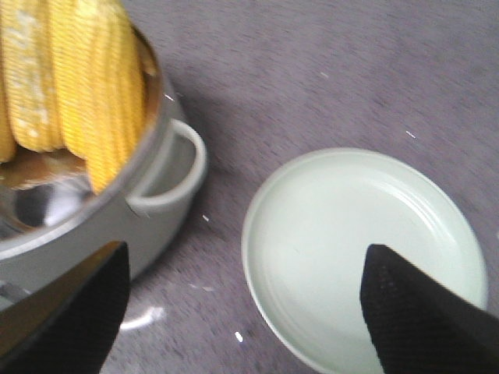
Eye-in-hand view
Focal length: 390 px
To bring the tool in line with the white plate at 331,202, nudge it right.
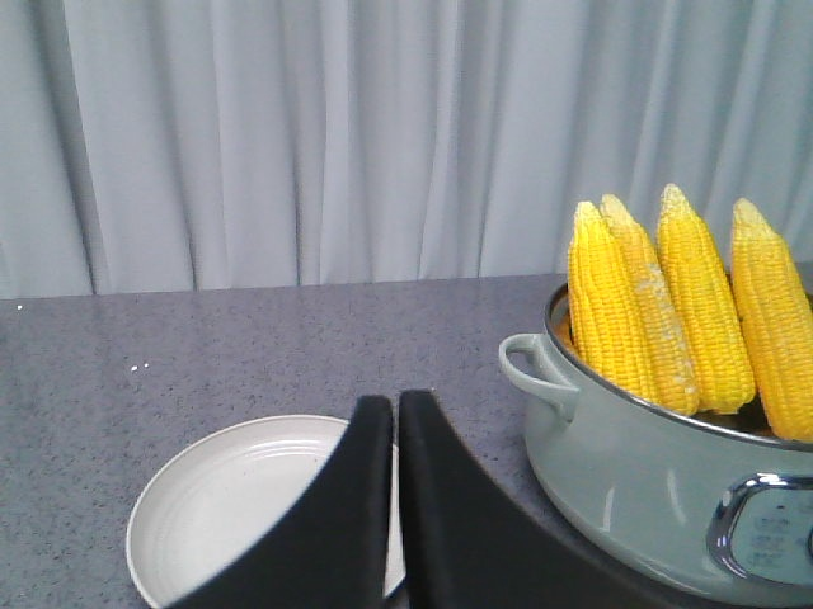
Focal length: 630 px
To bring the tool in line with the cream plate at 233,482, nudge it left.
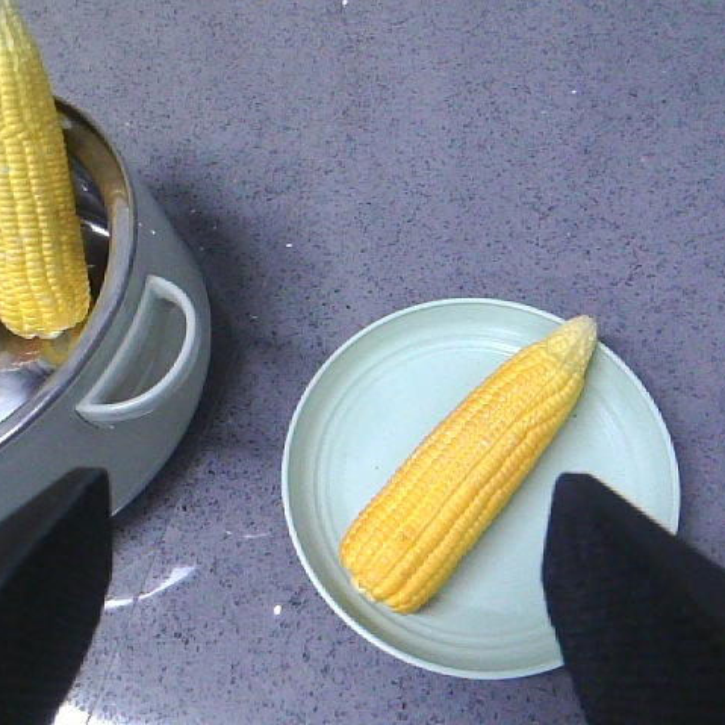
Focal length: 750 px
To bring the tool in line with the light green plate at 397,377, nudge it right.
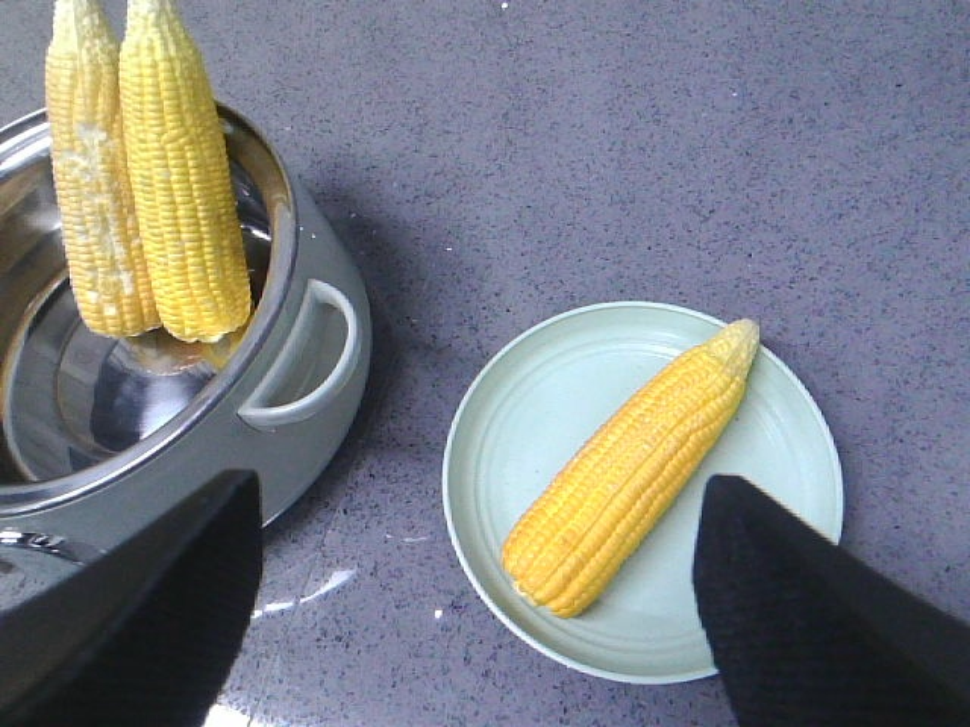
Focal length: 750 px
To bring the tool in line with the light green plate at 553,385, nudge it right.
